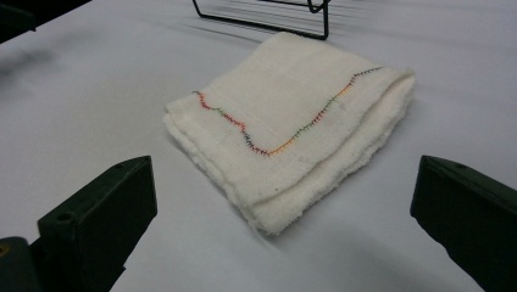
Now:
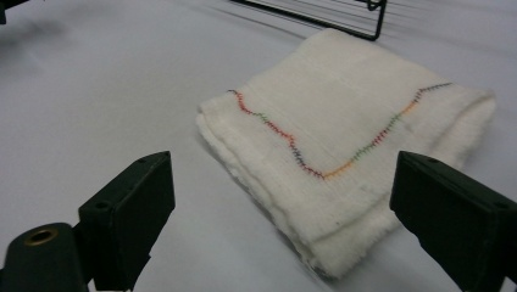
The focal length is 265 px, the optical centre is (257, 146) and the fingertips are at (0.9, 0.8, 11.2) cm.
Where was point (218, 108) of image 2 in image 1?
[183, 107]
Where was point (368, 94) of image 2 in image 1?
[310, 82]
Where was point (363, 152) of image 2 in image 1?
[303, 130]
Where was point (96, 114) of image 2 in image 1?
[79, 126]
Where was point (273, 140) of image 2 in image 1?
[228, 128]
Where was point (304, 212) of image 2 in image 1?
[249, 183]
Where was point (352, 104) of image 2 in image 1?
[296, 91]
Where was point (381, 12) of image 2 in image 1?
[325, 14]
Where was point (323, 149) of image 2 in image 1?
[269, 131]
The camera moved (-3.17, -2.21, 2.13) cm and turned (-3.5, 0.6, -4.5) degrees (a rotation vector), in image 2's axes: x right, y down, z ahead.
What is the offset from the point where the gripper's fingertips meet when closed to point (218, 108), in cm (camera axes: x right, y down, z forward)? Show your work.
Same point in image 1: (183, 107)
Lens distortion: small
Corrected for the turn = (183, 107) rotated by (3.5, -0.6, 4.5) degrees = (183, 84)
Parallax in x = 183 − 218 = -35 px
Pixels from centre = 183 − 257 = -74 px
Depth = (focal length × move right − pixels from centre × move ahead) ÷ parallax = (265 × (-3.17) − (-74) × 2.13) ÷ (-35) = (-840.05 − (-157.62)) ÷ (-35) = -682.43 ÷ (-35) = 19.5 cm
Right of the camera = (x − centre x) × depth ÷ focal length = (218 − 257) × 19.5 ÷ 265 = -2.9 cm
Down from the camera = (y − centre y) × depth ÷ focal length = (108 − 146) × 19.5 ÷ 265 = -2.8 cm
Offset = (right, down, depth) − fingertips = (-2.9, -2.8, 19.5) − (0.9, 0.8, 11.2) = (-3.8, -3.6, 8.3) cm
Between the fingers? no
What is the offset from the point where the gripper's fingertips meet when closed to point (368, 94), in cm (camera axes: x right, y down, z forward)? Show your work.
Same point in image 1: (310, 82)
Lens distortion: small
Corrected for the turn = (310, 82) rotated by (3.5, -0.6, 4.5) degrees = (314, 69)
Parallax in x = 314 − 368 = -54 px
Pixels from centre = 314 − 257 = 57 px
Depth = (focal length × move right − pixels from centre × move ahead) ÷ parallax = (265 × (-3.17) − 57 × 2.13) ÷ (-54) = (-840.05 − 121.41) ÷ (-54) = -961.46 ÷ (-54) = 17.8 cm
Right of the camera = (x − centre x) × depth ÷ focal length = (368 − 257) × 17.8 ÷ 265 = 7.5 cm
Down from the camera = (y − centre y) × depth ÷ focal length = (94 − 146) × 17.8 ÷ 265 = -3.5 cm
Offset = (right, down, depth) − fingertips = (7.5, -3.5, 17.8) − (0.9, 0.8, 11.2) = (6.6, -4.3, 6.6) cm
Between the fingers? no
